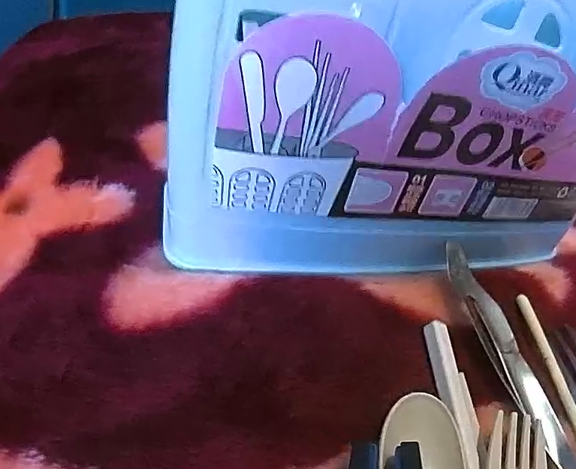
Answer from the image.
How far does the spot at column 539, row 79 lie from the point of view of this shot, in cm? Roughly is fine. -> 13 cm
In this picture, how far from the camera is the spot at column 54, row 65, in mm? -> 280 mm
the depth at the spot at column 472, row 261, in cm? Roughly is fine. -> 19 cm
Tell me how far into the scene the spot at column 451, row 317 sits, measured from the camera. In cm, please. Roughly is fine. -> 16 cm
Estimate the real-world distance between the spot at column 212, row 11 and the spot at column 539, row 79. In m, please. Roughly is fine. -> 0.10 m
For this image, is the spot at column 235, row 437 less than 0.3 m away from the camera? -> Yep
